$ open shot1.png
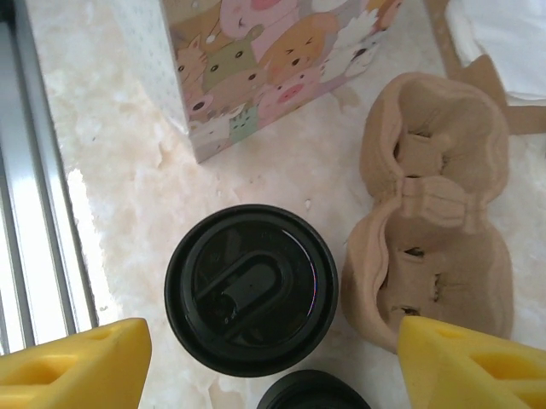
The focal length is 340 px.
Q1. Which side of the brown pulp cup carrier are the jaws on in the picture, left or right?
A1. left

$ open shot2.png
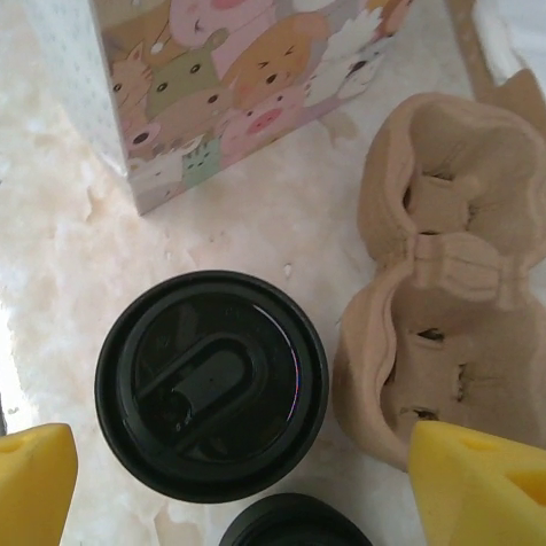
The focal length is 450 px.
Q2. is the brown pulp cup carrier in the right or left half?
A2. right

